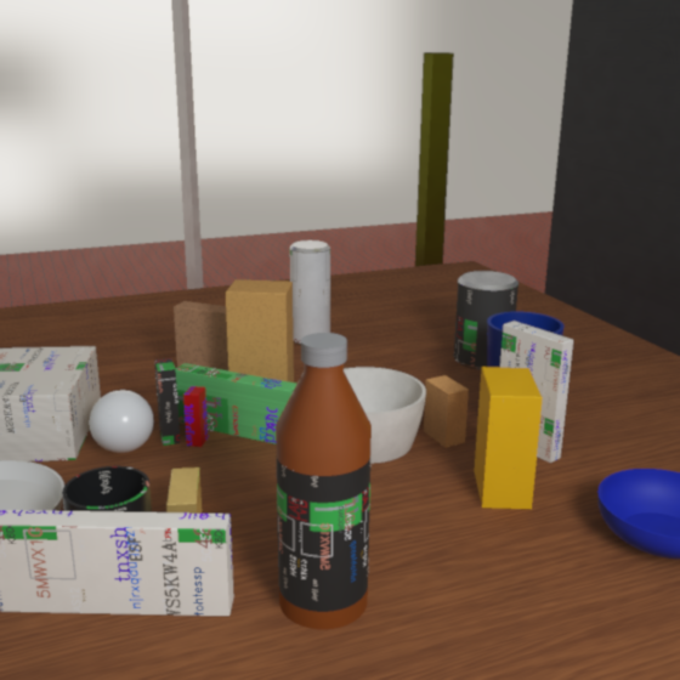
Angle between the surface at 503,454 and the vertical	0 deg
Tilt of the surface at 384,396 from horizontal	78 deg
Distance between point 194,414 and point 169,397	3.0 cm
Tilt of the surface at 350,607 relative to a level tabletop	89 deg
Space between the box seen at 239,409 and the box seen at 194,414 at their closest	1.6 cm
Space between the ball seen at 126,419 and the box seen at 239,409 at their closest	4.2 cm
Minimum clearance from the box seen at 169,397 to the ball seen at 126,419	0.8 cm
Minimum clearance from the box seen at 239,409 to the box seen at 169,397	1.6 cm
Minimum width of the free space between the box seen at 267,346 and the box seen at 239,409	2.3 cm
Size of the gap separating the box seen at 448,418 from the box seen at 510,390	5.3 cm
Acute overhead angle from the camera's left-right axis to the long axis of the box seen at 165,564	1 deg
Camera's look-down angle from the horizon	20 deg
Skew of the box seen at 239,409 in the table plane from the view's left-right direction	23 deg
